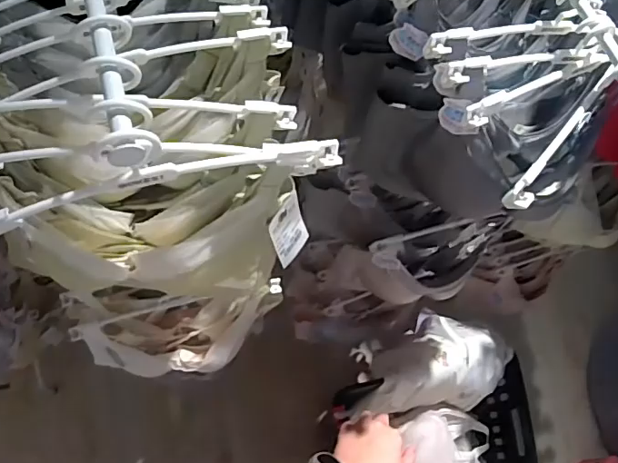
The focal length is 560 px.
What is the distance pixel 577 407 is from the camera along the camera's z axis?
154.0 centimetres

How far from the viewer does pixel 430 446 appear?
41.65 inches

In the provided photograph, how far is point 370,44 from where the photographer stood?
0.557 metres

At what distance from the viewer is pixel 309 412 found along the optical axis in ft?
4.705

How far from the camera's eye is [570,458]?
1411mm

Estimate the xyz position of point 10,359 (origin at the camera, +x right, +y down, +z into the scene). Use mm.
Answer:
(-473, 209, 791)

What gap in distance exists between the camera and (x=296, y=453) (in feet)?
4.635

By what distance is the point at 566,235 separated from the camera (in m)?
0.997

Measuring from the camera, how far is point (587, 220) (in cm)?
91.6

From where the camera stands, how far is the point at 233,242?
444mm

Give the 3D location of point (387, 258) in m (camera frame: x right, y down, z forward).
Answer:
(0.107, 0.034, 0.751)

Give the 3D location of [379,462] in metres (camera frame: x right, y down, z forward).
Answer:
(0.089, 0.242, 0.570)
